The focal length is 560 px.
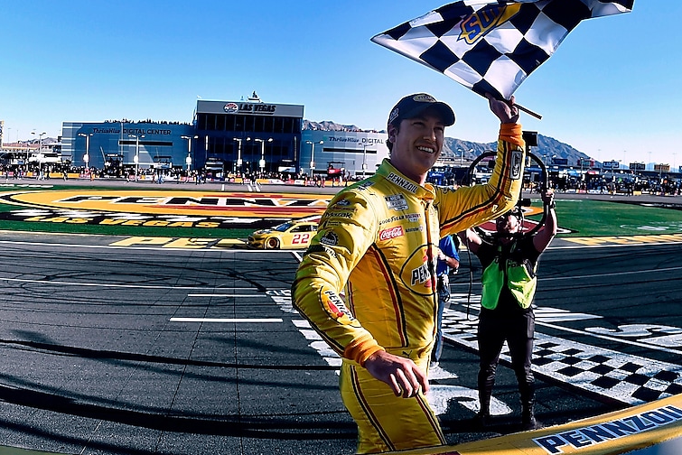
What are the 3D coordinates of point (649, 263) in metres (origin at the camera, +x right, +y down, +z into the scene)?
(8.45, 0.98, 15.02)

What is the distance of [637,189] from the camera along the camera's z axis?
7760cm

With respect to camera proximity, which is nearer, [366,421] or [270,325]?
[366,421]

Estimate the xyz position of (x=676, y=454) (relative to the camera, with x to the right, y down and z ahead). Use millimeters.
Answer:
(1223, 829, 2000)

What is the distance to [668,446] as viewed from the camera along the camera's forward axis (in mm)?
1981

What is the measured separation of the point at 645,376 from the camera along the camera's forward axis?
19.4ft

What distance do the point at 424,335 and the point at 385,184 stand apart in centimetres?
66

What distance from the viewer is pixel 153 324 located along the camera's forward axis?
803cm

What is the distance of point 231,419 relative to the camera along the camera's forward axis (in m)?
4.72

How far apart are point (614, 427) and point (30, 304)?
917cm

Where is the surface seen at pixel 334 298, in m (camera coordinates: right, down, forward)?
(-0.02, 0.24, 1.84)

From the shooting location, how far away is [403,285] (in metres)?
2.26

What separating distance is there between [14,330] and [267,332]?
332cm

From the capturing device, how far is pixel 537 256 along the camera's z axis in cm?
492

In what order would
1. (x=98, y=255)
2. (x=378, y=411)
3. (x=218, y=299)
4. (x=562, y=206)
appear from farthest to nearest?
(x=562, y=206), (x=98, y=255), (x=218, y=299), (x=378, y=411)

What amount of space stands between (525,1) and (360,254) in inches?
92.7

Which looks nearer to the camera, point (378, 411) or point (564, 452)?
point (564, 452)

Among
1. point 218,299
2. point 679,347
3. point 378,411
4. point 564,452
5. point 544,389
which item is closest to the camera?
point 564,452

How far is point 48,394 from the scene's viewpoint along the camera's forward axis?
525 cm

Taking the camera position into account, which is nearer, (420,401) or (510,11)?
(420,401)

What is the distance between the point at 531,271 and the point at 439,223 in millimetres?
2431

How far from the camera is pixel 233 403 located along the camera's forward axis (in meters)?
5.10

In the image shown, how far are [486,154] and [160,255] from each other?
1250cm
